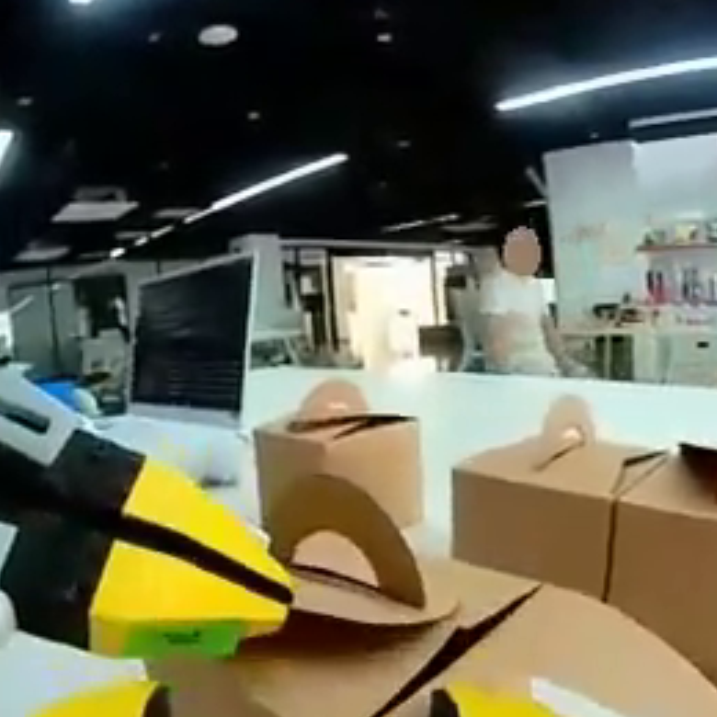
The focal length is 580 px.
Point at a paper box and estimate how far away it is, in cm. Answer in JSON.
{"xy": [348, 442], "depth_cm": 39.9}
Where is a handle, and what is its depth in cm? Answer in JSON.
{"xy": [318, 506], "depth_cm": 16.6}
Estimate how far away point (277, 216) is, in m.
5.31
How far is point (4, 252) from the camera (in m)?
5.37
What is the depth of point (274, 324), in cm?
534.3
